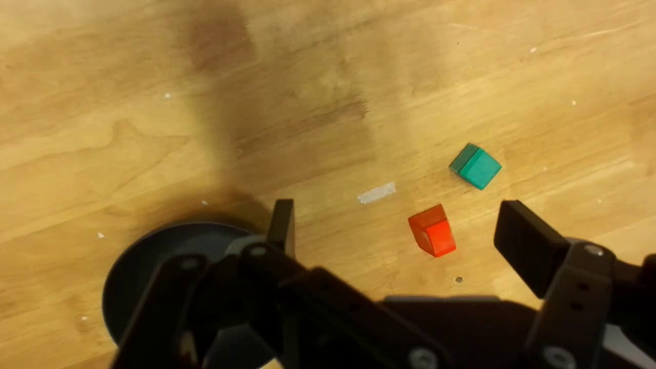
What is the depth value of the green block? It may not be in the frame, in which case answer "absent".
The camera is 38.2 cm from the green block.
Check whether the camera can see an orange block. (yes/no)
Yes
Let me know the depth of the white strip. It may not be in the frame, in which case answer "absent".
The white strip sits about 38.8 cm away.
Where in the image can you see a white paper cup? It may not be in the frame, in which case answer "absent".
absent
Judge whether the surface at [495, 139] lies more than 27 cm away from the camera. (yes/no)
Yes
